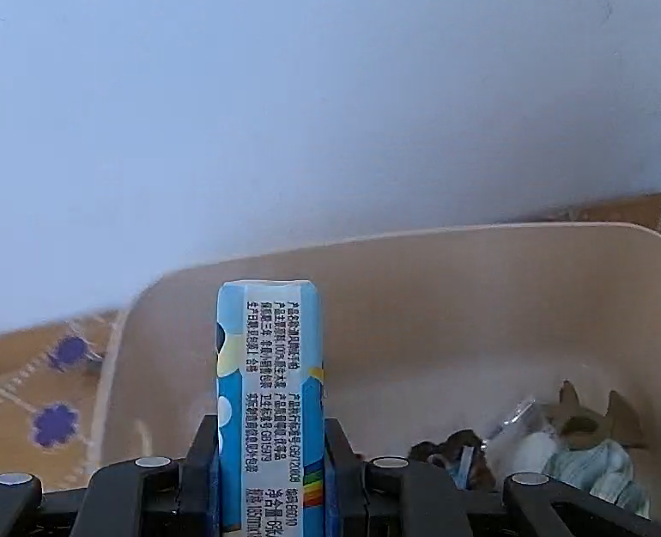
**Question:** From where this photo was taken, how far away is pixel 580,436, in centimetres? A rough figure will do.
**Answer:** ~26 centimetres.

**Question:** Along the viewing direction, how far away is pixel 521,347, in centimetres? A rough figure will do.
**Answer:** ~31 centimetres.

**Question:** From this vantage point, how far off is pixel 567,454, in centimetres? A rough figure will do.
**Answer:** ~25 centimetres.

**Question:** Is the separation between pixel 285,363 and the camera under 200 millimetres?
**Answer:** Yes.

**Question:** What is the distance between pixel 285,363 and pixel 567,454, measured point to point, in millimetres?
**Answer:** ~207 millimetres.

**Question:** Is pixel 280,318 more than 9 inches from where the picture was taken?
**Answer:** No.

